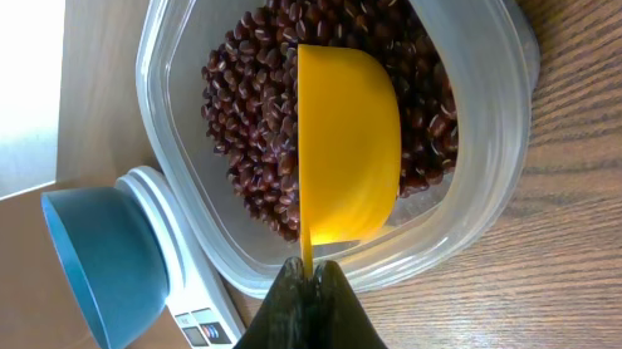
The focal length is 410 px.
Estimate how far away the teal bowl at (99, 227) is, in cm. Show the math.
Real size ≈ 14.2 cm
Edges: (83, 188), (141, 333)
Size in pixels = √((141 - 83)² + (333 - 188)²) = 156 px
Depth = focal length × real size / size in pixels = 410 × 14.2 / 156 = 37.3 cm
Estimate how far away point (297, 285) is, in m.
0.077
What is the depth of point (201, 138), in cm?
19.6
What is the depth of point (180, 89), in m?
0.187
